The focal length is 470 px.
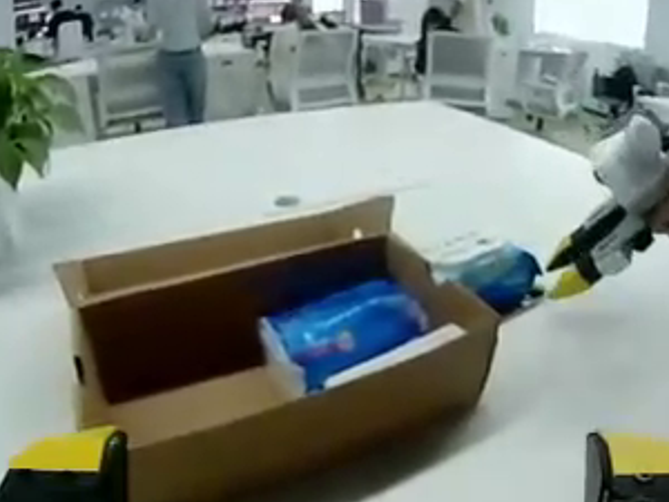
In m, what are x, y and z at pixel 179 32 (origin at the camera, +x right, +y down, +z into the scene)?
(-0.981, -1.361, 2.639)

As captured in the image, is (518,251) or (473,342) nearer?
(473,342)

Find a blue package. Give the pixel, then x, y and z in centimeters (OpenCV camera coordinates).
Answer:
(487, 266), at (14.7, 1.5, 44.1)

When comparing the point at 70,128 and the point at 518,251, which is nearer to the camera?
the point at 518,251

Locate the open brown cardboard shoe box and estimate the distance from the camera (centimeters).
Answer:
[279,355], 36.8 centimeters

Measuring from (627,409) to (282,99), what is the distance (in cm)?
303.0

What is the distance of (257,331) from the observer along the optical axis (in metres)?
0.41

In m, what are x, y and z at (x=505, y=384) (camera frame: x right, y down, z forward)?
(0.149, 0.118, 0.385)

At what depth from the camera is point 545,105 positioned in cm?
359.3

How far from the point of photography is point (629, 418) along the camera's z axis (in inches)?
13.18

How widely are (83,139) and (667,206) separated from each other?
3.34m

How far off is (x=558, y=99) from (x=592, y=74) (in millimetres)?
1166

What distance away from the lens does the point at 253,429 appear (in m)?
0.26

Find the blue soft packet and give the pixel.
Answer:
(342, 326)

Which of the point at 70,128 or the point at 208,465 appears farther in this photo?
the point at 70,128

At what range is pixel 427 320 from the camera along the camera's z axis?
1.310 ft

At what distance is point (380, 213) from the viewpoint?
1.564ft

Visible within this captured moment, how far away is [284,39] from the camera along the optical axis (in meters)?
2.86

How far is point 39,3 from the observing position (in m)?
5.05

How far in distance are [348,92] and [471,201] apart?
2620 millimetres
